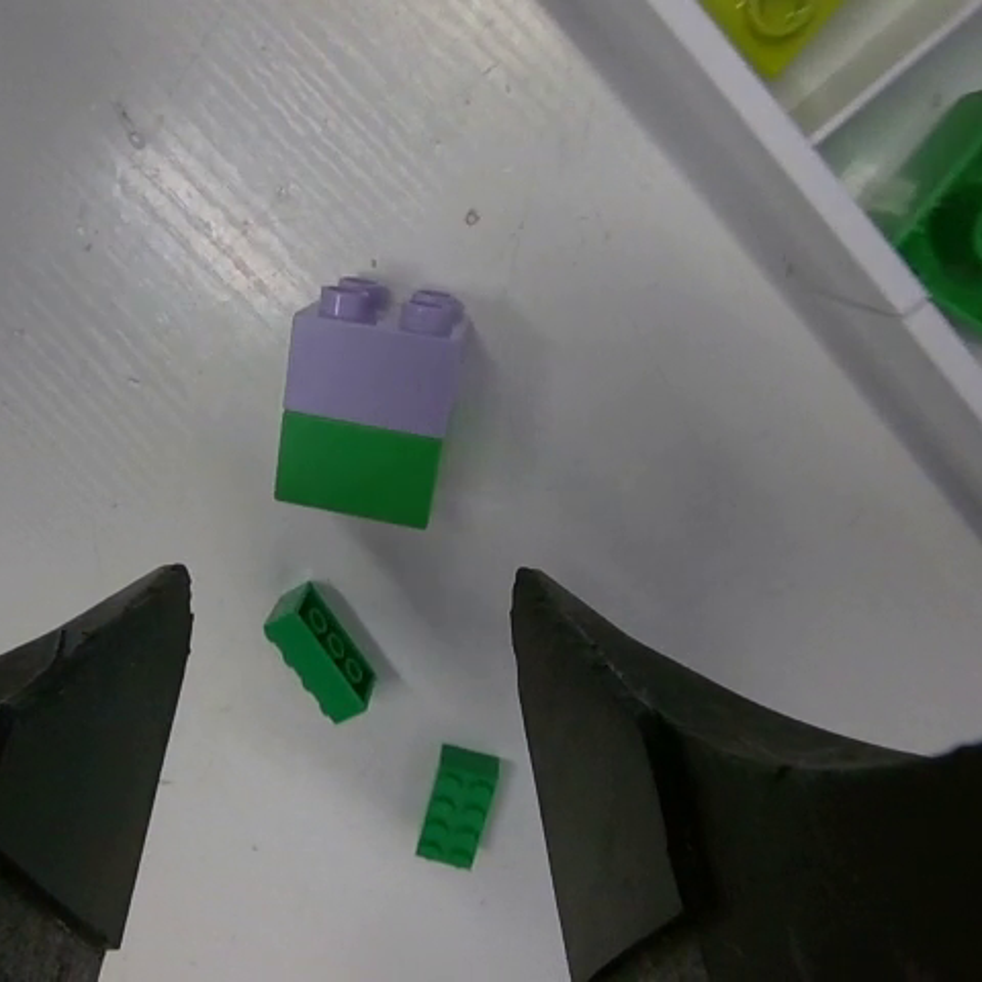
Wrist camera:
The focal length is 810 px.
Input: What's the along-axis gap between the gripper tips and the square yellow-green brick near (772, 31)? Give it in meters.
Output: 0.053 m
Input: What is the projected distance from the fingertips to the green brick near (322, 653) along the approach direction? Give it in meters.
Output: 0.012 m
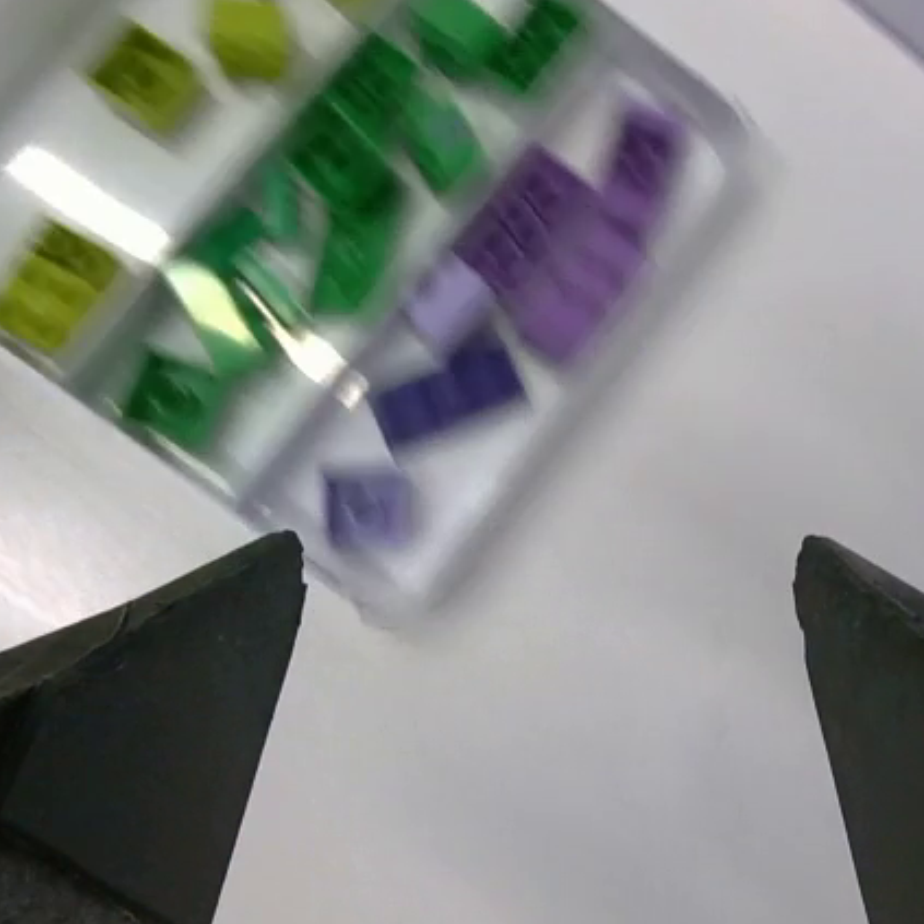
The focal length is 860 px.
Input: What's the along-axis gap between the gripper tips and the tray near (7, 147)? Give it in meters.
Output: 0.241 m
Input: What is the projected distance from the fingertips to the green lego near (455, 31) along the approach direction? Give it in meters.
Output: 0.281 m
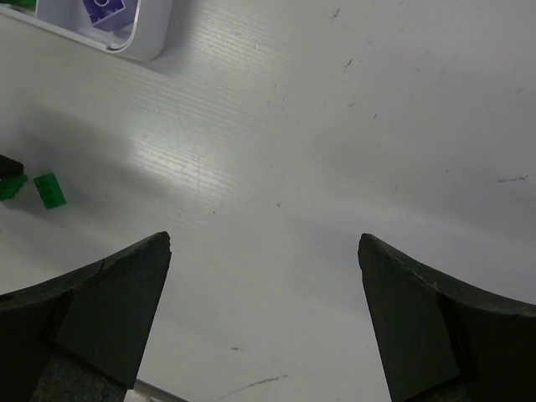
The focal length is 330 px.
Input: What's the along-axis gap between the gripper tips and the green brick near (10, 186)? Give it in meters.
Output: 0.127 m
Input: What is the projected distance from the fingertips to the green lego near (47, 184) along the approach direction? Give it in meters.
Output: 0.125 m
